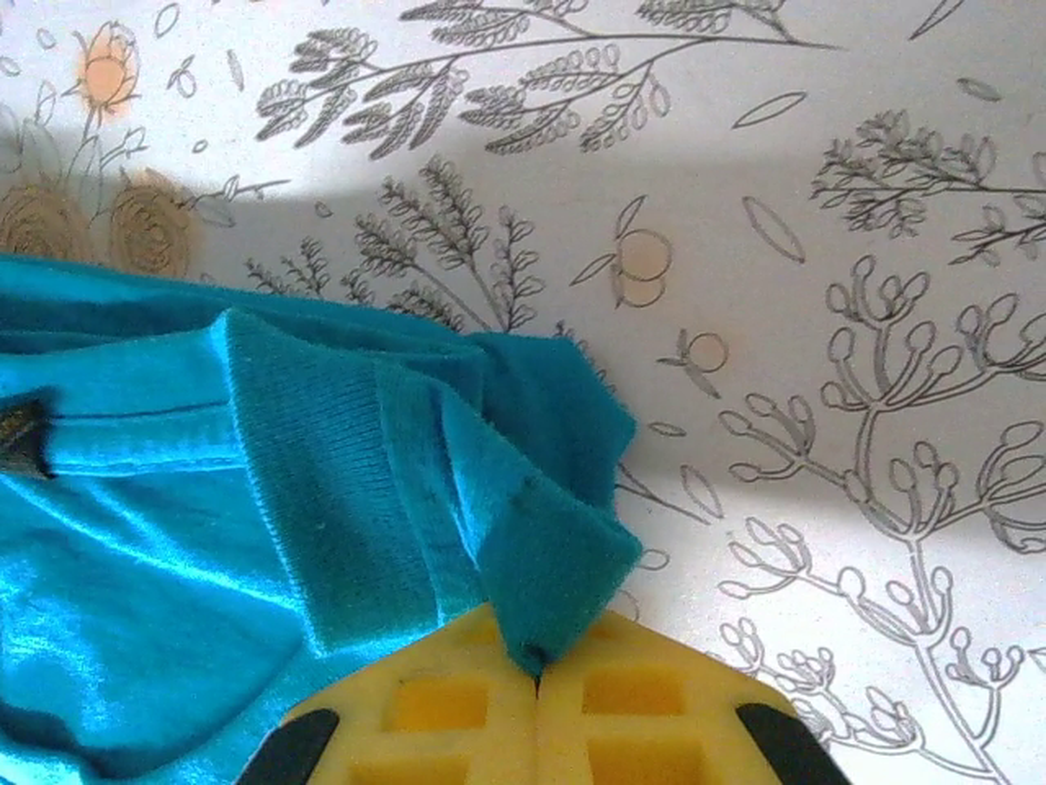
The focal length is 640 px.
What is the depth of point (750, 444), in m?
0.112
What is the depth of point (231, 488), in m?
0.117
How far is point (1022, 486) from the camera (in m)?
0.099
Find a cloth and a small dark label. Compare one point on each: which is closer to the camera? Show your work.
Cloth: pixel (296, 483), depth ≈ 9.0 cm
Small dark label: pixel (23, 421), depth ≈ 11.8 cm
Compare the depths: 9.0 < 11.8
Closer: cloth
